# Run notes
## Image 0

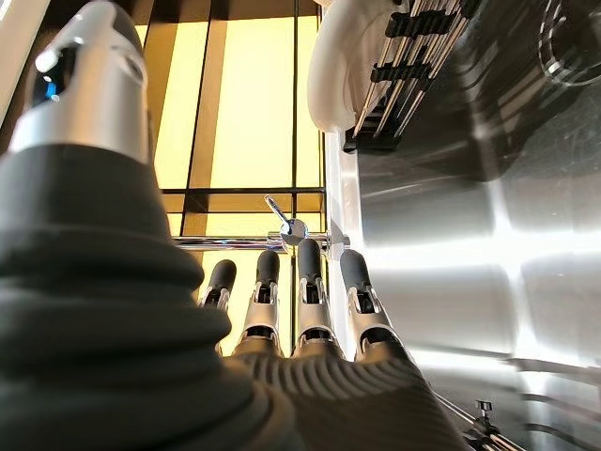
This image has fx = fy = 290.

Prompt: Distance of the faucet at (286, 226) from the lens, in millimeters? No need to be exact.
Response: 419 millimeters

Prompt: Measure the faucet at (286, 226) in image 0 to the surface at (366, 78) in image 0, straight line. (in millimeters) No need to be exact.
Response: 212 millimeters

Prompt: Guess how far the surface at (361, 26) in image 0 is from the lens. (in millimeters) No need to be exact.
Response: 260 millimeters

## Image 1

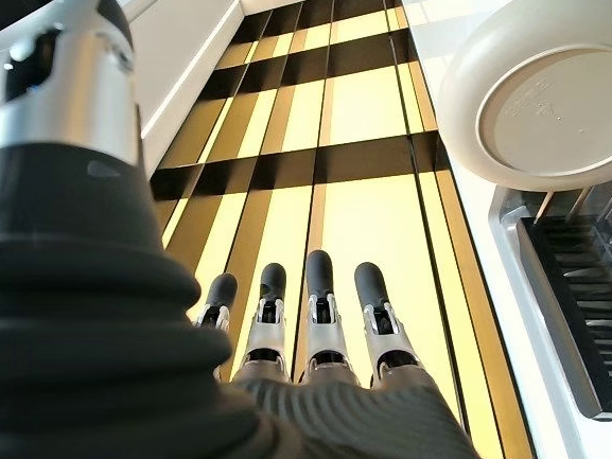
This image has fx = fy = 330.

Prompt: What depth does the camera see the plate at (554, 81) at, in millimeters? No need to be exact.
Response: 255 millimeters

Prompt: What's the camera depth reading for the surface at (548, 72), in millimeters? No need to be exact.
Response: 251 millimeters

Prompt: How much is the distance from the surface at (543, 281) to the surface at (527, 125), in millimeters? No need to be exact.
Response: 163 millimeters

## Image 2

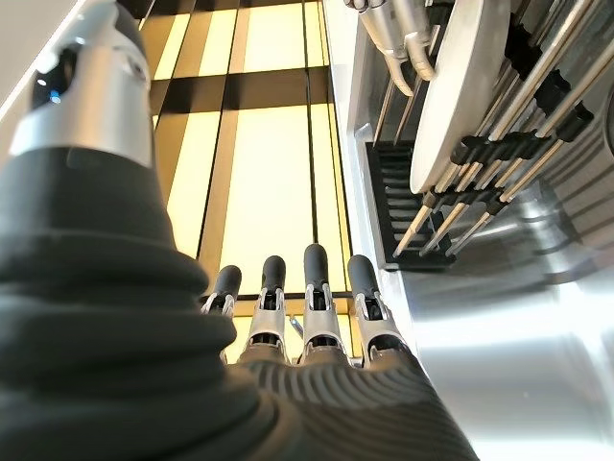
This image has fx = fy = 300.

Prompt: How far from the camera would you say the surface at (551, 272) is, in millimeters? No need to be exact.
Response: 292 millimeters

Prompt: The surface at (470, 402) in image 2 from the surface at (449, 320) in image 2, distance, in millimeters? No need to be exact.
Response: 67 millimeters

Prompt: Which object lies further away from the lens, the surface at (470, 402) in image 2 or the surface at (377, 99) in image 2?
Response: the surface at (377, 99) in image 2

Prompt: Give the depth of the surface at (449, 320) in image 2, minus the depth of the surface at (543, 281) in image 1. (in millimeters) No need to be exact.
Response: -62 millimeters

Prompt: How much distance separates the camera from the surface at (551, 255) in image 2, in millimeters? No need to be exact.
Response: 299 millimeters

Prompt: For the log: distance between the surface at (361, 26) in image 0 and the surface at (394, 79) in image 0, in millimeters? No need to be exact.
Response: 87 millimeters

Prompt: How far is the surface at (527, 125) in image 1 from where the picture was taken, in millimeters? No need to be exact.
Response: 286 millimeters

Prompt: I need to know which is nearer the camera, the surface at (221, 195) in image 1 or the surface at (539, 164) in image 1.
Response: the surface at (539, 164) in image 1

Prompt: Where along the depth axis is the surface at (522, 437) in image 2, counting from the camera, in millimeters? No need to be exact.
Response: 241 millimeters

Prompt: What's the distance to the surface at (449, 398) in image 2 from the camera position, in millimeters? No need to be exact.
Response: 263 millimeters

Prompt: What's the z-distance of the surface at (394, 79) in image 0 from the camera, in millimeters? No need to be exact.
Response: 325 millimeters

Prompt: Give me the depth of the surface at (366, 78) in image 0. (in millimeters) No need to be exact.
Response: 323 millimeters

